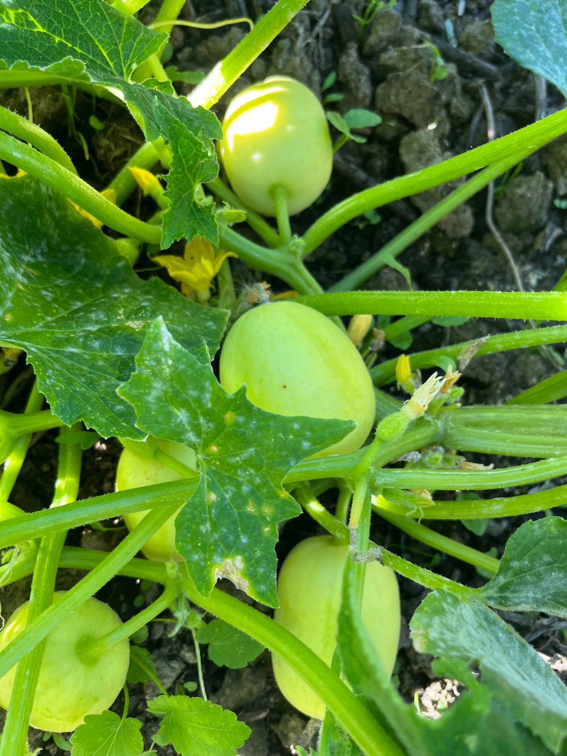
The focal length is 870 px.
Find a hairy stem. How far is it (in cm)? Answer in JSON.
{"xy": [441, 542], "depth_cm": 53.6}
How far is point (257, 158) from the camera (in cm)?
53.5
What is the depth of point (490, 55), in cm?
66.9
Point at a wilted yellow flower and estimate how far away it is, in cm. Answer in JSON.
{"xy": [194, 266], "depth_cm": 53.0}
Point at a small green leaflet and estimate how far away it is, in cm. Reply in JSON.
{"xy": [225, 463], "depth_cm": 38.0}
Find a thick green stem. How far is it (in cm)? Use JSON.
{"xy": [424, 224], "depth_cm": 60.9}
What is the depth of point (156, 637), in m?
0.564
